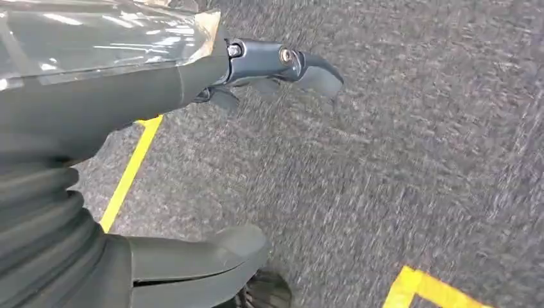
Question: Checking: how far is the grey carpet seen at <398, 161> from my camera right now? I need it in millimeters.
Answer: Roughly 390 millimeters from the viewpoint.

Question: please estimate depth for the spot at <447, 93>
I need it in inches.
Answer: Estimated at 15.3 inches.

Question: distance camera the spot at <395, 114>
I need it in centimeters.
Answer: Looks like 40.4 centimeters.

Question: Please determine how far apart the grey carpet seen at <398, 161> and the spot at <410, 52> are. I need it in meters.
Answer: It comes to 0.166 meters.

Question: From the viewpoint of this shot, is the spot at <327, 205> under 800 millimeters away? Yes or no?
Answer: Yes

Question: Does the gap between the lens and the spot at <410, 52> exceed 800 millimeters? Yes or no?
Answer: No

